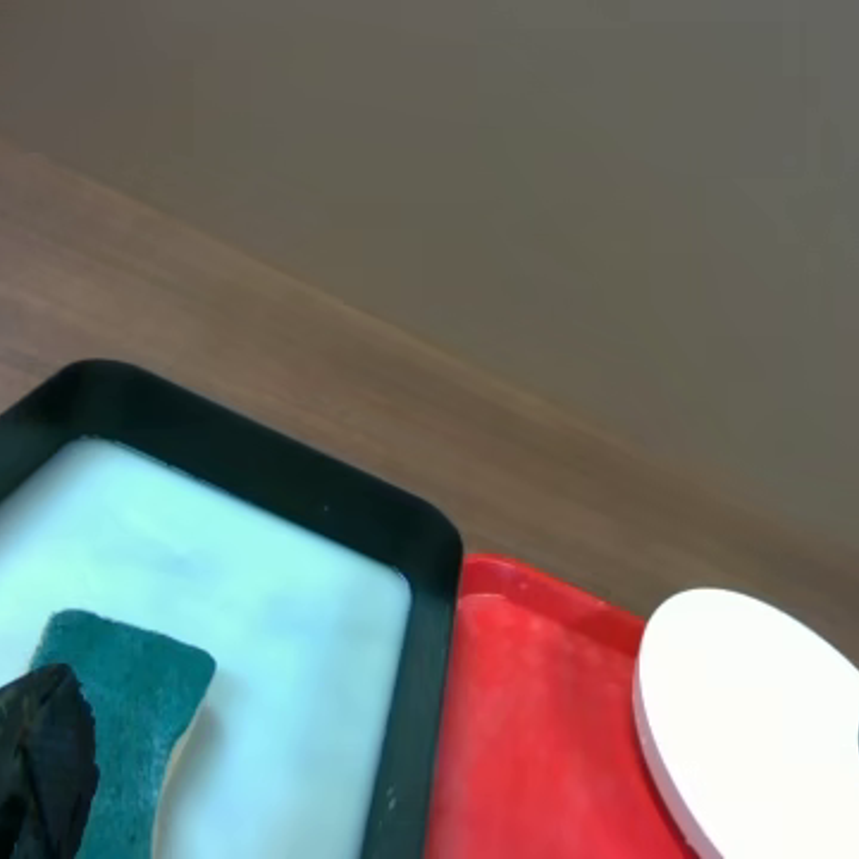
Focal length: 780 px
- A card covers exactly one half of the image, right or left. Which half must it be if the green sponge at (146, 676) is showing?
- Right.
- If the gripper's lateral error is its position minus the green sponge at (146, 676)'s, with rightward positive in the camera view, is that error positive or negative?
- Positive.
